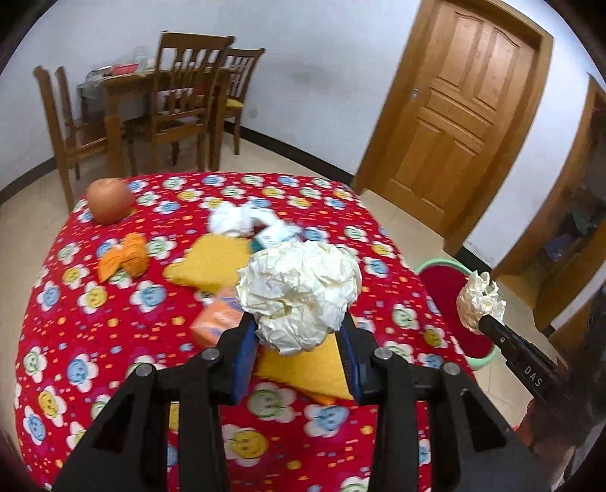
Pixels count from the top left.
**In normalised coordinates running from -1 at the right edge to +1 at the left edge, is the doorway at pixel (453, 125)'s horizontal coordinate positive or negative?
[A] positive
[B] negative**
B

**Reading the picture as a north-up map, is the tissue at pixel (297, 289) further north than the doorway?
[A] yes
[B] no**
B

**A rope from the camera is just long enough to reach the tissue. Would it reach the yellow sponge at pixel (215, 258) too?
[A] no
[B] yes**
A

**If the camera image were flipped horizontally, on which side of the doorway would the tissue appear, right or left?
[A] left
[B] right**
B

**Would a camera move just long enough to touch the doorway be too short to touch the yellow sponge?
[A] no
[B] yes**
A

